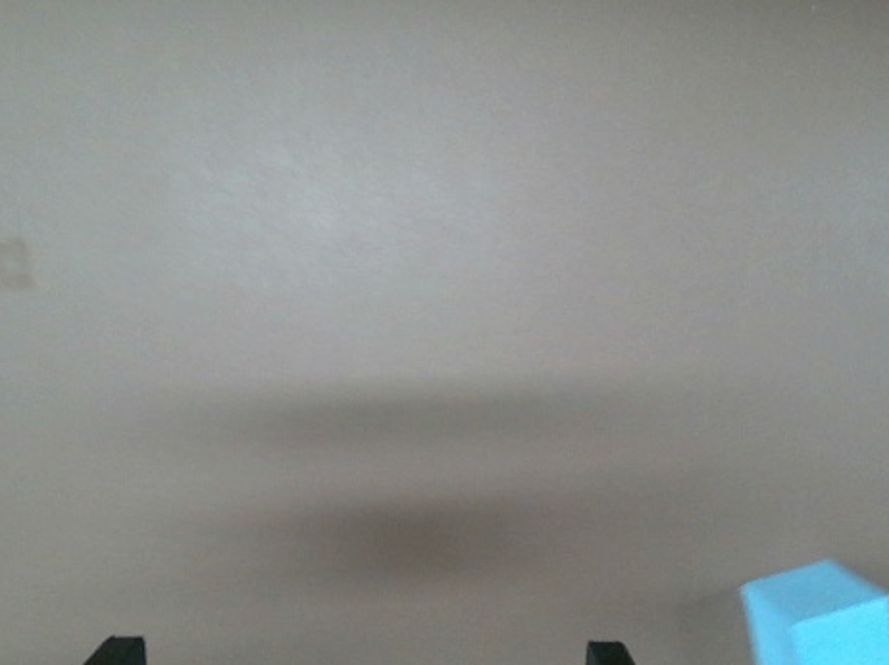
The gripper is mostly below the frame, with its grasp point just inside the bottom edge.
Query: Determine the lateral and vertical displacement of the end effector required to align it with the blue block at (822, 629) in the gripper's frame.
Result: right: 24.8 cm and down: 11.1 cm
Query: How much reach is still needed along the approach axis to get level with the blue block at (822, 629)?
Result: 26.1 cm
